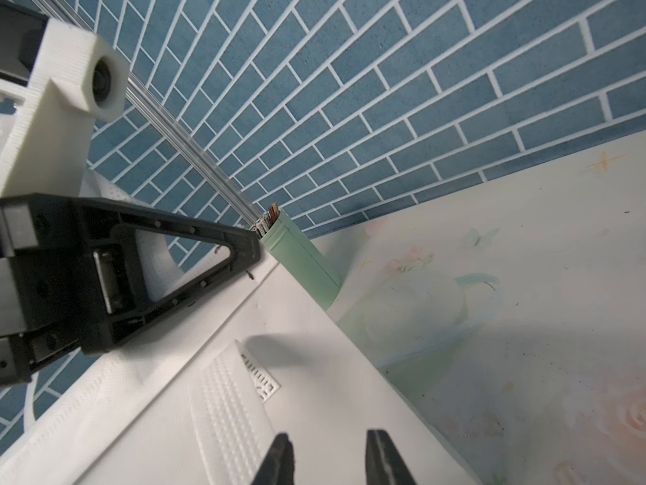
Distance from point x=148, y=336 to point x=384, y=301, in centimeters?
I'd say 35.0 cm.

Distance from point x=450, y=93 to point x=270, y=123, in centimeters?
I'd say 34.6 cm.

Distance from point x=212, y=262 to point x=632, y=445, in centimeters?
I'd say 28.1 cm.

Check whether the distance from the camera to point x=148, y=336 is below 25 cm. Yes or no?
yes

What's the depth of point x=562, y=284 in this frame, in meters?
Roughly 0.304 m.

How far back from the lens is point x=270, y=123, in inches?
25.8 in or so.

